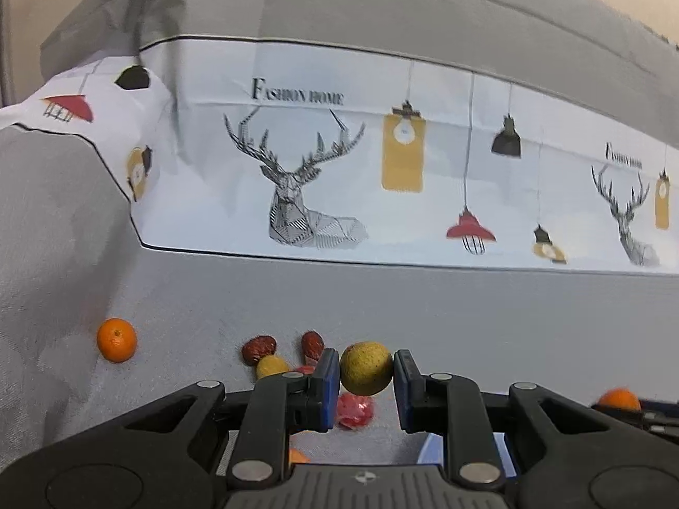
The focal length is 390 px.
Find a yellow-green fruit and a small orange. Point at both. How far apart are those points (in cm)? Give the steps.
Yellow-green fruit: at (367, 368), depth ≈ 14.3 cm
Small orange: at (115, 336), depth ≈ 27.2 cm
Gap in the image plane ≈ 21.4 cm
Depth gap = 27.2 − 14.3 = 12.9 cm
Straight-line distance = √(gap in the image plane² + depth gap²) = √(21.4² + 12.9²) = 25.0 cm
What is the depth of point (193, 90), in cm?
43.7
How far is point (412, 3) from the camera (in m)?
0.46
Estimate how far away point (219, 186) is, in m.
0.48
